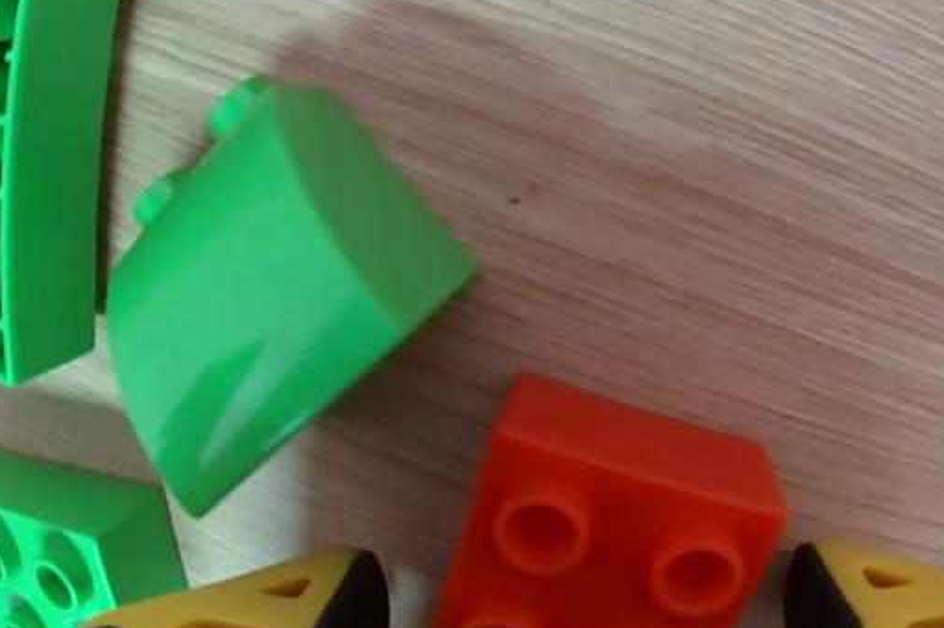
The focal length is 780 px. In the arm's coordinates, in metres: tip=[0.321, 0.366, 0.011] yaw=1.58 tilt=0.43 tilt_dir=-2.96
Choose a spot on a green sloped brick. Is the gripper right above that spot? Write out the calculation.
Green sloped brick: at (263, 305)
Going straight down, the gripper lands at: (592, 588)
Error right in the image ≈ -0.026 m
Error up in the image ≈ 0.041 m
Image right, in the arm's axes = (cos(yaw), sin(yaw)) = (cos(1.58), sin(1.58)) = (-0.009, 1.000)
Image up, in the arm's axes = (-sin(yaw), cos(yaw)) = (-1.000, -0.009)
Move = error right × image right + error up × image up = -0.026 × (-0.009, 1.000) + 0.041 × (-1.000, -0.009) = (-0.041, -0.026) m
Goal = tip + move = (0.321, 0.366) + (-0.041, -0.026) = (0.280, 0.340) m
Distance to move = √((-0.041)² + (-0.026)²) = 0.049 m
Lined up (within 0.02 m)? 0.049 ≥ 0.02, so no
